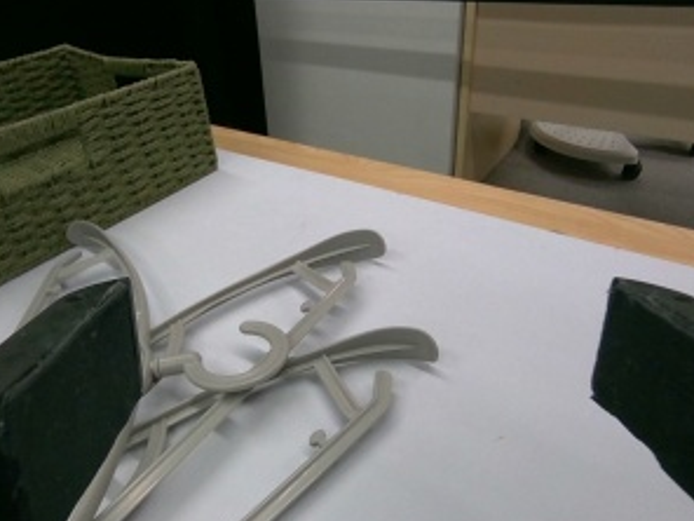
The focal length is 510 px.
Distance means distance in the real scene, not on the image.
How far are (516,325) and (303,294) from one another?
0.154 m

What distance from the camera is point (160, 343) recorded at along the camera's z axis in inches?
13.53

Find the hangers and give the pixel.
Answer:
[247,362]

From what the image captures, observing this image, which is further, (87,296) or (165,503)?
(165,503)

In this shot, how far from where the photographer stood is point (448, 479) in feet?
0.850

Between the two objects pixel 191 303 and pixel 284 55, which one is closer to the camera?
pixel 191 303

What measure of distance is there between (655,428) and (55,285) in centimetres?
43.1

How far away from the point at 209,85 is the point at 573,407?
150.4 cm

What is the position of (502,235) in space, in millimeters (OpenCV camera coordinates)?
(131, -21, 440)

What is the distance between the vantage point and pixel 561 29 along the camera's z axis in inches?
50.99

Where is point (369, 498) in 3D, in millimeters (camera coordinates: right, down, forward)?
(11, 118, 252)

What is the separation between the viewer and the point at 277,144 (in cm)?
66.6

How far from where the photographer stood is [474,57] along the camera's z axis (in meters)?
1.449

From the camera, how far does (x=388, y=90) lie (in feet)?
5.191

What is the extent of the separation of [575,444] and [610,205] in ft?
5.046

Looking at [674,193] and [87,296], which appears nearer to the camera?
[87,296]

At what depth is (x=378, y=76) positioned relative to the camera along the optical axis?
62.00 inches

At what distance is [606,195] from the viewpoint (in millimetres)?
1664
